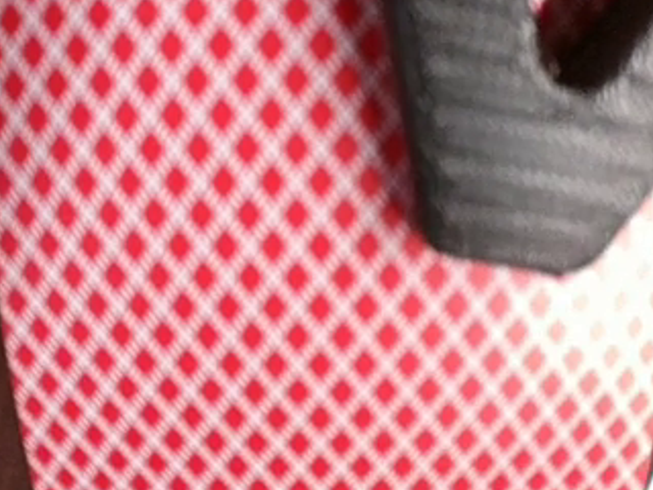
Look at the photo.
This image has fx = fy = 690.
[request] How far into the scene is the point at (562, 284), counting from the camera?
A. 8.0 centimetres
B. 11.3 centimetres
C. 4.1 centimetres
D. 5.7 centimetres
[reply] D. 5.7 centimetres
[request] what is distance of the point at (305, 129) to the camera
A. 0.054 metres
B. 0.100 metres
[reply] A. 0.054 metres
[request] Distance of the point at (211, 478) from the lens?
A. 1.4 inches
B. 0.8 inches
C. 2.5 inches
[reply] C. 2.5 inches
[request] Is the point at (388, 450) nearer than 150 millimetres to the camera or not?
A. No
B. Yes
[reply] B. Yes
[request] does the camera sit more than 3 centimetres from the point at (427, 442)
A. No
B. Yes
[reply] B. Yes
